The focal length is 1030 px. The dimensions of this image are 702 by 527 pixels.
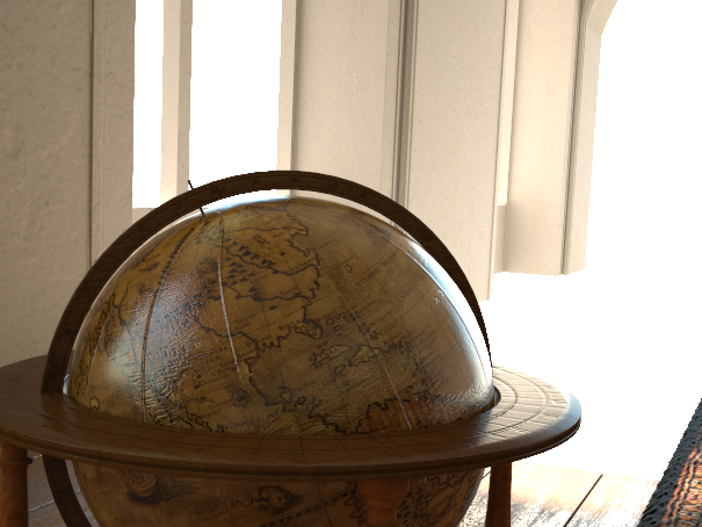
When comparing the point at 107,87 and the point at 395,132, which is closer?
the point at 107,87

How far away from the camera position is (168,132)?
8223 mm

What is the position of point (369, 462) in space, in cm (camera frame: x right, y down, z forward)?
(3, 32, 164)

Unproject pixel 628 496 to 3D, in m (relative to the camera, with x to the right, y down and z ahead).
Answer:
(1.32, 1.11, 4.78)

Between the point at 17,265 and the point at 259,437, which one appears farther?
the point at 17,265

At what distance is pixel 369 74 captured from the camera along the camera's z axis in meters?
9.66

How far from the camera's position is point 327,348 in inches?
72.3

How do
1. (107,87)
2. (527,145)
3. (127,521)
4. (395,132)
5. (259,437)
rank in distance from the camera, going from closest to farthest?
1. (259,437)
2. (127,521)
3. (107,87)
4. (395,132)
5. (527,145)

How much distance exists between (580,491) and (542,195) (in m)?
12.5

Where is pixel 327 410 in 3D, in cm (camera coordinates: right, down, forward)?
(-4, 26, 181)

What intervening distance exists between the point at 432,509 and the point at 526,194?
50.8 ft

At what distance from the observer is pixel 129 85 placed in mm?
6086

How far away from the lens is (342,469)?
1.63 metres

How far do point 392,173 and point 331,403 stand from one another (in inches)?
323

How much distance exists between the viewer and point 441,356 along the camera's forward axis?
1951mm

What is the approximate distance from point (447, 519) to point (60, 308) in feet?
12.8

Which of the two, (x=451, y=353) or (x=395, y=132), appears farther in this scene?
(x=395, y=132)

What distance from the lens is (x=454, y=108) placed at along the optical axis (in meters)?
11.2

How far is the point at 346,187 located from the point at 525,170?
15194mm

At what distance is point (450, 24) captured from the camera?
10.9 m

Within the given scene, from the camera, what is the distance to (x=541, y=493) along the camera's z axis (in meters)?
4.77

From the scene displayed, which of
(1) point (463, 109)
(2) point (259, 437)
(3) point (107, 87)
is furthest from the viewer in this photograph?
(1) point (463, 109)

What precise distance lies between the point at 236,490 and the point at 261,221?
527 mm
